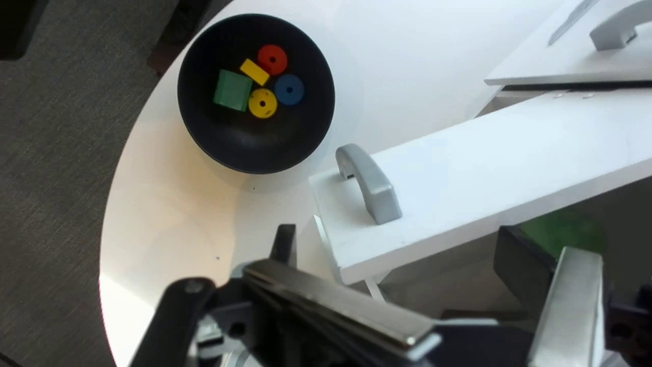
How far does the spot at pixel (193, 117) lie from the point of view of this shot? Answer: ~41.2 cm.
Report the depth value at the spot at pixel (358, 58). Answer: ~47.7 cm.
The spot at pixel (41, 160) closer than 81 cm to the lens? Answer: No.
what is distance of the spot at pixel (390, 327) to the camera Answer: ~8.2 cm.
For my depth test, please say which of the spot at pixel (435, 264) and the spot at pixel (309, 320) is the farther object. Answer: The spot at pixel (435, 264).
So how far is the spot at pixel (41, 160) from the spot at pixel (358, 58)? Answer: ~112.0 cm.
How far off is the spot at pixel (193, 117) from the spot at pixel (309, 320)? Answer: ~37.0 cm.
